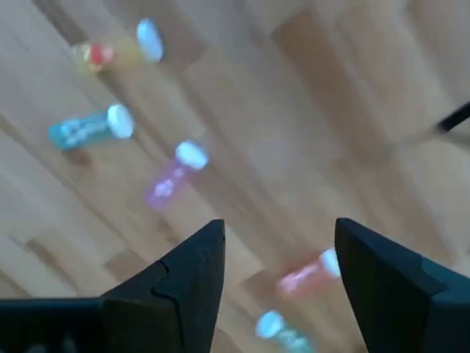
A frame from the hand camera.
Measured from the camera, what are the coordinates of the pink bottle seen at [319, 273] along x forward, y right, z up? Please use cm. [33.5, 6.8, -10.2]
